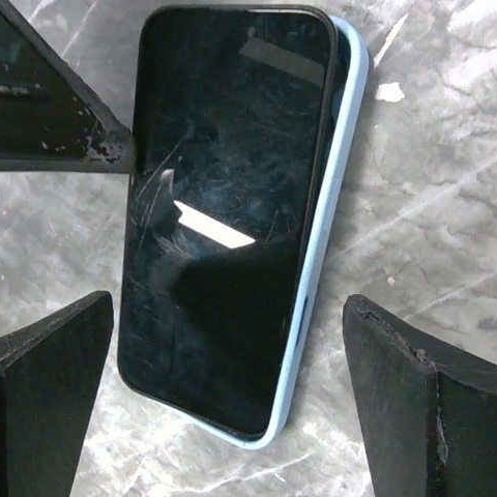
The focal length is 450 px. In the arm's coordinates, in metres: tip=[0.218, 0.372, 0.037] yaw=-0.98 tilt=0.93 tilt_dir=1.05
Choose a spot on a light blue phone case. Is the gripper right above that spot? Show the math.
Light blue phone case: pixel (357, 71)
Going straight down, the gripper lands at: (241, 298)
Offset right in the image ≈ 0.040 m
Offset up in the image ≈ 0.072 m
Image right, in the arm's axes = (cos(yaw), sin(yaw)) = (cos(-0.98), sin(-0.98)) = (0.557, -0.830)
Image up, in the arm's axes = (-sin(yaw), cos(yaw)) = (0.830, 0.557)
Move = offset right × image right + offset up × image up = 0.040 × (0.557, -0.830) + 0.072 × (0.830, 0.557) = (0.082, 0.007) m
New position = tip + move = (0.218, 0.372) + (0.082, 0.007) = (0.300, 0.379) m
Length of the move = √(0.082² + 0.007²) = 0.082 m
Lined up (within 0.02 m)? 0.082 ≥ 0.02, so no
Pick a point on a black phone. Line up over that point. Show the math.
Black phone: pixel (235, 78)
Going straight down, the gripper lands at: (241, 298)
Offset right in the image ≈ 0.002 m
Offset up in the image ≈ 0.073 m
Image right, in the arm's axes = (cos(yaw), sin(yaw)) = (cos(-0.98), sin(-0.98)) = (0.557, -0.830)
Image up, in the arm's axes = (-sin(yaw), cos(yaw)) = (0.830, 0.557)
Move = offset right × image right + offset up × image up = 0.002 × (0.557, -0.830) + 0.073 × (0.830, 0.557) = (0.062, 0.039) m
New position = tip + move = (0.218, 0.372) + (0.062, 0.039) = (0.280, 0.411) m
Length of the move = √(0.062² + 0.039²) = 0.073 m
Already lined up (within 0.02 m)? 0.073 ≥ 0.02, so no
